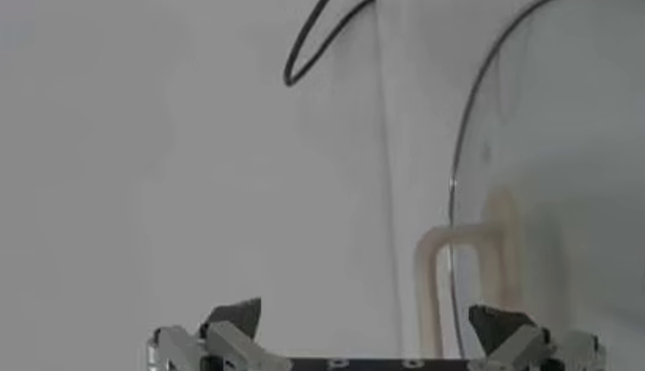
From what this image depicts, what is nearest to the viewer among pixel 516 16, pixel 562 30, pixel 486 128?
pixel 562 30

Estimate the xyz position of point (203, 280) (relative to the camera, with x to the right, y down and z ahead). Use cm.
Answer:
(-12.7, 10.2, 55.9)

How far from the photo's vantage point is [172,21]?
56.9 centimetres

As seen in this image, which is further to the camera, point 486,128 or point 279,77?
point 279,77

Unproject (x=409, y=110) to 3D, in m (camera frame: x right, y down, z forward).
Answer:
(0.082, -0.069, 0.481)

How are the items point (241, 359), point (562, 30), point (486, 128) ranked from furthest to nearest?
point (486, 128) → point (562, 30) → point (241, 359)

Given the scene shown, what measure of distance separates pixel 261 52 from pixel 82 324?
345 mm

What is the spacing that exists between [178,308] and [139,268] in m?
0.06

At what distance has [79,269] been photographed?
1.780 feet

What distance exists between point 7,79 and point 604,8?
0.56 m

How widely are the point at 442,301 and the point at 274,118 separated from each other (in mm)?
279

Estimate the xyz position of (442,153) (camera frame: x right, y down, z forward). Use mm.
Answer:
(93, -25, 398)

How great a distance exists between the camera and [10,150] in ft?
1.78

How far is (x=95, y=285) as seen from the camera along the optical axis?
543 mm

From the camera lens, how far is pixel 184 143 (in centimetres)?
56.5

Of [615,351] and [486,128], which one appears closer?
[615,351]

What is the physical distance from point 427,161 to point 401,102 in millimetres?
92

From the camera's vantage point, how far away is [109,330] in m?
0.54

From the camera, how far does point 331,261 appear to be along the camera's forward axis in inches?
22.50

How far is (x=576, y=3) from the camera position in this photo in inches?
8.41

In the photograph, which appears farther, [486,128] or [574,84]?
[486,128]

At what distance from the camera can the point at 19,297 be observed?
1.757ft

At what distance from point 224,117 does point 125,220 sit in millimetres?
152
